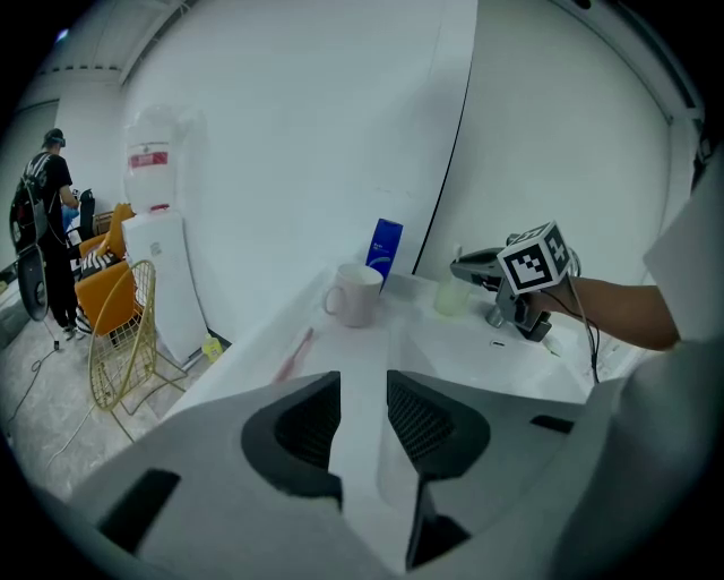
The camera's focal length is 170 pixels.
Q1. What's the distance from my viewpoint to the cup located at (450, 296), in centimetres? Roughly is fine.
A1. Depth: 36 cm.

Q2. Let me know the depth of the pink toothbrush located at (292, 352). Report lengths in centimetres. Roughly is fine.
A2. Roughly 22 cm.

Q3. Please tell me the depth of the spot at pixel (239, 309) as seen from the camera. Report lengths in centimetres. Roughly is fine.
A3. Roughly 70 cm from the viewpoint.

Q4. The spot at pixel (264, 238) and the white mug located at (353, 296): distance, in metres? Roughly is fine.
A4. Roughly 0.44 m in a straight line.

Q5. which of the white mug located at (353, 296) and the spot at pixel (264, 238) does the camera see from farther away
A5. The spot at pixel (264, 238) is more distant.

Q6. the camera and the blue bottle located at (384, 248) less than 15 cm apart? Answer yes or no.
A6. no

